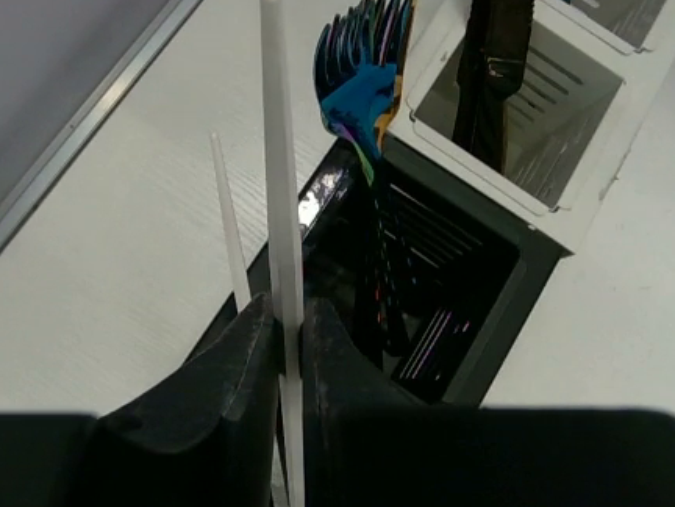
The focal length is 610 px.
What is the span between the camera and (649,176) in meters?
0.419

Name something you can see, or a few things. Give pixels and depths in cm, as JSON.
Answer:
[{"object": "black caddy", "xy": [510, 309], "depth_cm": 24.8}]

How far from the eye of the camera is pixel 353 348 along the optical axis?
107 mm

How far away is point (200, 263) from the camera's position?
0.363 meters

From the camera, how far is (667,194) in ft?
1.372

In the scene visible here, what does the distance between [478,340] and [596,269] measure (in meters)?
0.194

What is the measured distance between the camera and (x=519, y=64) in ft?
0.915

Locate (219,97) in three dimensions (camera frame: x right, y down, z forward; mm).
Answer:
(-75, -99, 383)

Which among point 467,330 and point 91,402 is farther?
point 91,402

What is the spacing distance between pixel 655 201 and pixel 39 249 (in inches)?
15.57

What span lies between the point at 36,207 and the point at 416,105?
23.9 cm

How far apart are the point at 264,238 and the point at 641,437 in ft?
1.126

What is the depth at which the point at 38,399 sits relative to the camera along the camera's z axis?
0.335 metres

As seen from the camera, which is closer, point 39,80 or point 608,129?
point 608,129

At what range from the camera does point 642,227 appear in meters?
0.411

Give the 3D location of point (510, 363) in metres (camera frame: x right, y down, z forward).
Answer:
(0.106, 0.068, 0.380)

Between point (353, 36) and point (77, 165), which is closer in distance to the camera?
point (353, 36)

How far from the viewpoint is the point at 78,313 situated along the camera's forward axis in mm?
347
